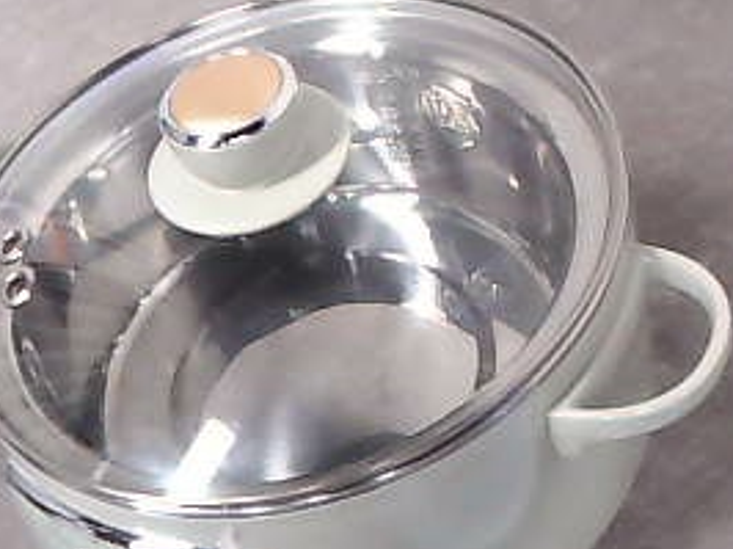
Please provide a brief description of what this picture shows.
The picture shows a pale green pot with a clear lid, a knob with a copper-coloured top and a looped side handle, resting on a grey surface.
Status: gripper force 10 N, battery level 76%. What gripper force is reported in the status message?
10 N
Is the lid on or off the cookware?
On the cookware
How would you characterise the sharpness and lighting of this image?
The image is somewhat soft and low in detail, with bright reflections on the shiny surfaces.
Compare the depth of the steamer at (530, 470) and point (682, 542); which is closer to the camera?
The steamer at (530, 470).
